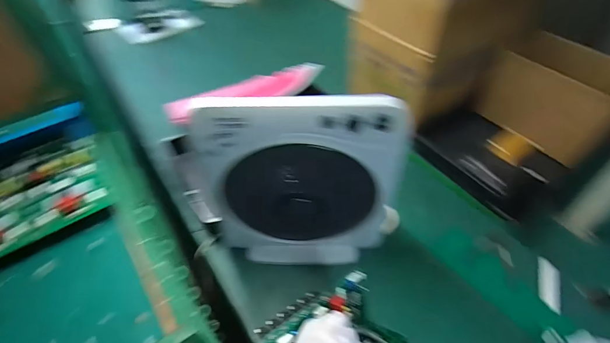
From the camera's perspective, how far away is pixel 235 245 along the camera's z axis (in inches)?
32.28

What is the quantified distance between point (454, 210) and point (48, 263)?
2.861 feet

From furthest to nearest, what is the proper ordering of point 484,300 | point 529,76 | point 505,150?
point 529,76 → point 505,150 → point 484,300

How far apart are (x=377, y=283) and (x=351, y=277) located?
10.82 inches

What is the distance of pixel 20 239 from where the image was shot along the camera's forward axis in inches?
22.44

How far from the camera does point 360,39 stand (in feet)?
3.373

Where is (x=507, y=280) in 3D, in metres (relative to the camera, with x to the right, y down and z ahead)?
(0.459, 0.248, 0.773)

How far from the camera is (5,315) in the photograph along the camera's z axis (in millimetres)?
507

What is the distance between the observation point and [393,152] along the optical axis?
1.911 feet

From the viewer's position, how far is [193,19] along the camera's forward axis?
65.84 inches

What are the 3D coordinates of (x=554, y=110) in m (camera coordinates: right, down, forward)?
(0.840, -0.205, 1.149)

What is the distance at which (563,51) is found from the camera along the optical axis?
107.5 cm

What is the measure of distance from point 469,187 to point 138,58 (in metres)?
1.414

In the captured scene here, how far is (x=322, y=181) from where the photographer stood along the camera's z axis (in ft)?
2.054

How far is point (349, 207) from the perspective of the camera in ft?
2.205

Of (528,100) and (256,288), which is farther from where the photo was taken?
(528,100)

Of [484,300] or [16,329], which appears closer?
[16,329]

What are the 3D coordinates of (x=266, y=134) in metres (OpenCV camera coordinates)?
(-0.065, -0.062, 0.573)

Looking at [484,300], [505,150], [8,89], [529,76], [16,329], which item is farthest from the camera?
[529,76]

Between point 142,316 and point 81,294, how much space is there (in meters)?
0.137

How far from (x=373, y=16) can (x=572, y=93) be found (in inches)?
26.23

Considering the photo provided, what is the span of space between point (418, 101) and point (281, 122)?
0.590 metres

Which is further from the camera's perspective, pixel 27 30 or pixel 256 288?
pixel 256 288
